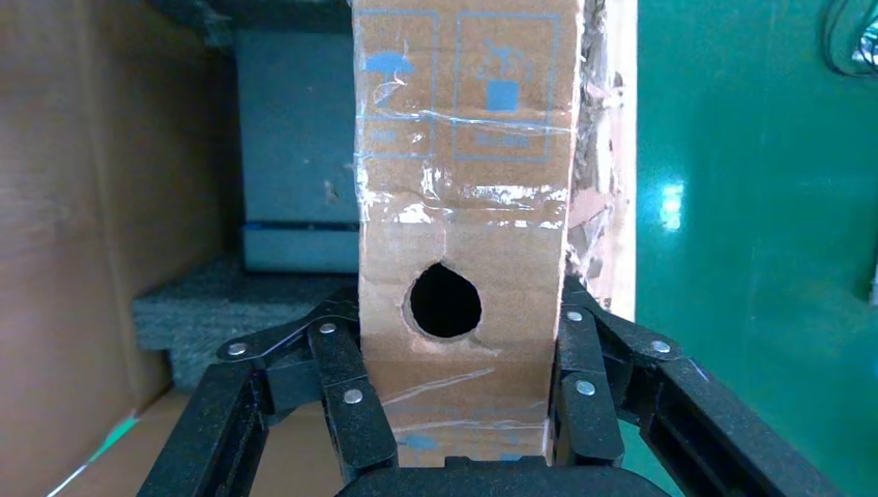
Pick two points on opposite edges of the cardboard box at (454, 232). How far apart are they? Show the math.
Physical size ≈ 4.8 cm
Endpoints: (361, 232), (564, 232)
Size in pixels = 564 − 361 = 203 px
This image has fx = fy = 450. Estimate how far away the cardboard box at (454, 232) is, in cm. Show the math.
Depth = focal length × physical size ÷ size in pixels = 450 × 4.8 ÷ 203 = 10.6 cm
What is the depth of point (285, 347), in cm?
11.1
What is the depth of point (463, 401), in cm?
11.7
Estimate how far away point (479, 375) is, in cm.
11.5
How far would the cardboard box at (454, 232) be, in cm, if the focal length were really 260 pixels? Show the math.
Depth = focal length × physical size ÷ size in pixels = 260 × 4.8 ÷ 203 = 6.1 cm
